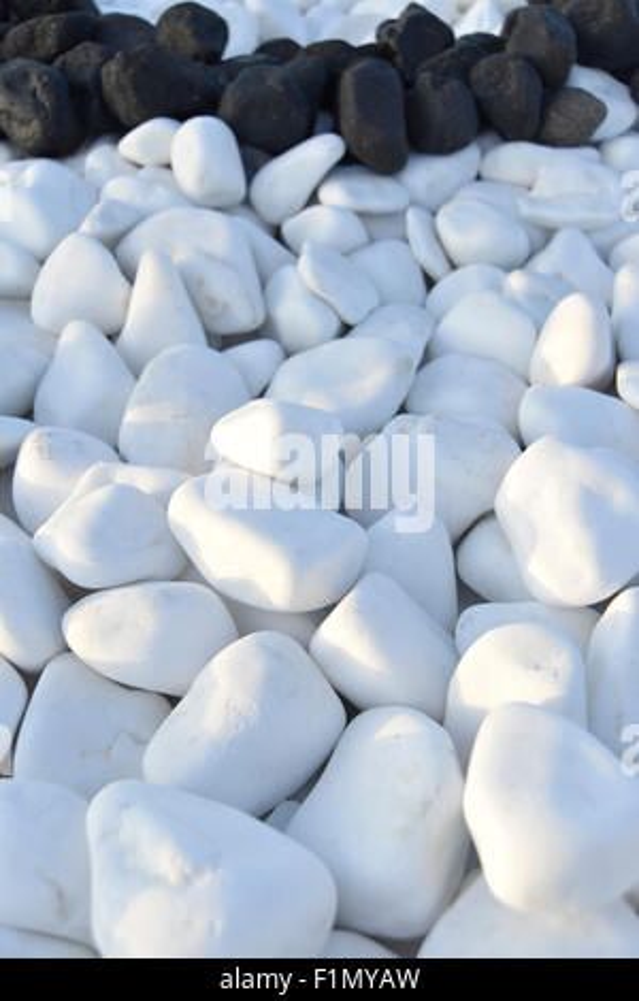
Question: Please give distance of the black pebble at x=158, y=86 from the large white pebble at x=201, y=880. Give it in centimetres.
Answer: 39.5 cm

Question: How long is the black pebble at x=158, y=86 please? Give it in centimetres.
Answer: 5.0 cm

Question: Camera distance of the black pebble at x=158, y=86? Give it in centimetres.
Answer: 70.0 cm

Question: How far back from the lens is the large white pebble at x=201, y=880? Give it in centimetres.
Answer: 42.0 cm

